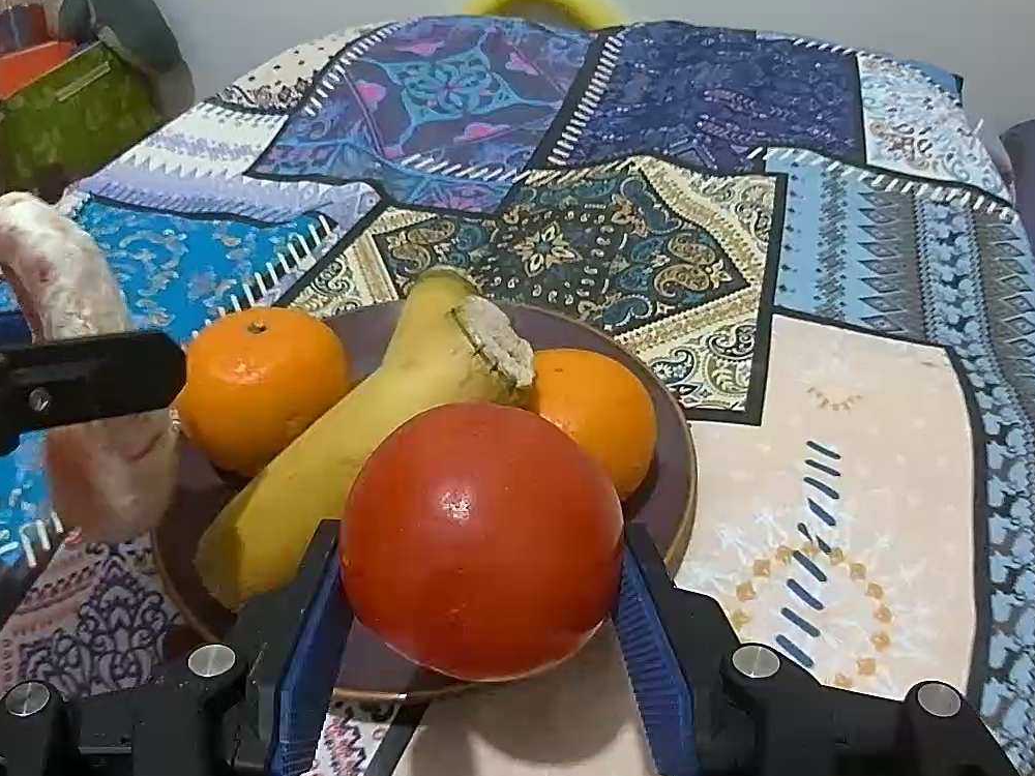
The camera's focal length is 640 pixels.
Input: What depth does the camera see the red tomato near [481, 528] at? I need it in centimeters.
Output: Approx. 9.5 cm
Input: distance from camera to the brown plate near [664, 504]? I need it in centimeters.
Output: Approx. 19.6 cm
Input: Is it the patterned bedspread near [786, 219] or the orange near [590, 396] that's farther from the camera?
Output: The patterned bedspread
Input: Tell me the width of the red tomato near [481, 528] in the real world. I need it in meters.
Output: Approx. 0.047 m
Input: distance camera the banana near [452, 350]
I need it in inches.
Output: Approx. 6.4 in
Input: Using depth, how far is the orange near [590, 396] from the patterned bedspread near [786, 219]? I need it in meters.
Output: Approx. 0.202 m
